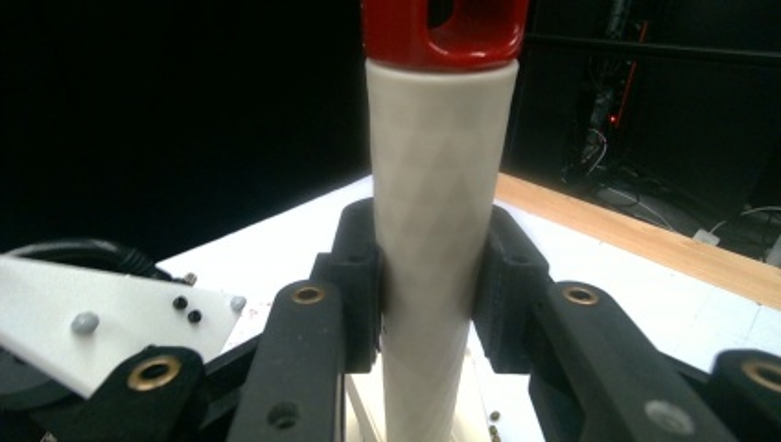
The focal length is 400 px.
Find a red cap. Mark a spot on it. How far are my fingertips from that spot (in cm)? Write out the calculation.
Where the fingertips would meet: at (421, 244), depth ≈ 11.2 cm
Red cap: at (472, 43), depth ≈ 6.1 cm
Ahead = object depth − fingertip depth = 6.1 − 11.2 = -5.1 cm
Right of the fingertips ≈ 0.4 cm
Down from the fingertips ≈ -3.4 cm
Straight-line distance = √(ahead² + right² + down²) = √((-5.1)² + 0.4² + (-3.4)²) = 6.1 cm
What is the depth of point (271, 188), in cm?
115.4
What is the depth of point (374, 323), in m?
0.083
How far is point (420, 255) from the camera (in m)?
0.079
